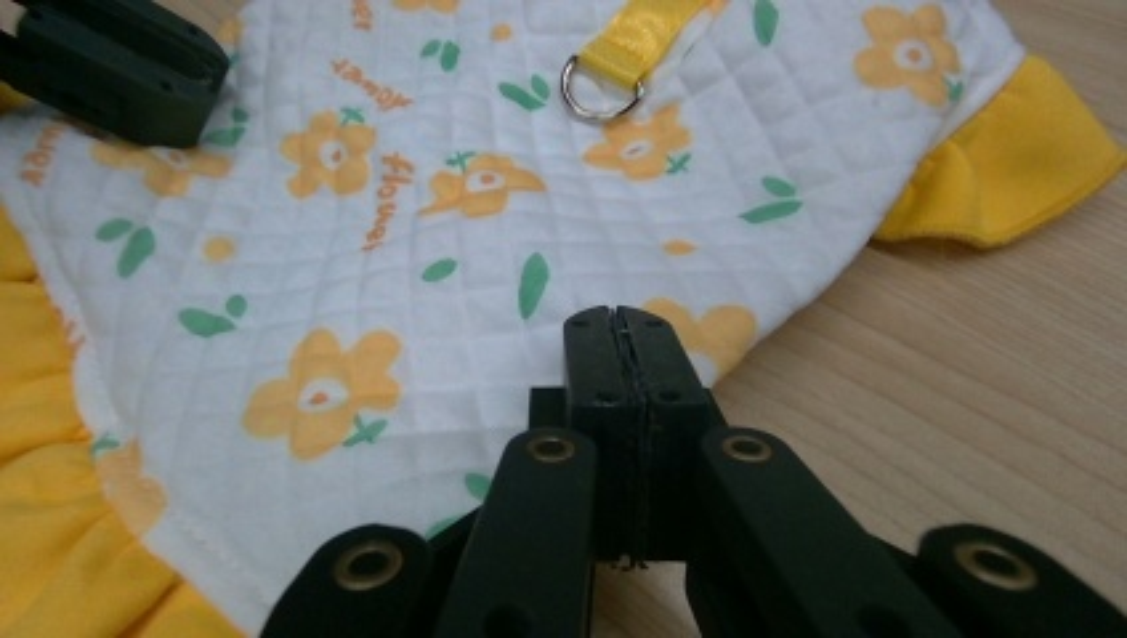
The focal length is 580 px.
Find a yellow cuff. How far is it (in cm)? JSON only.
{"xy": [1029, 155], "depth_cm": 13.6}
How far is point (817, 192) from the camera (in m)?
0.132
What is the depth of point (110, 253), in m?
0.140
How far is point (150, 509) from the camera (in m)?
0.107
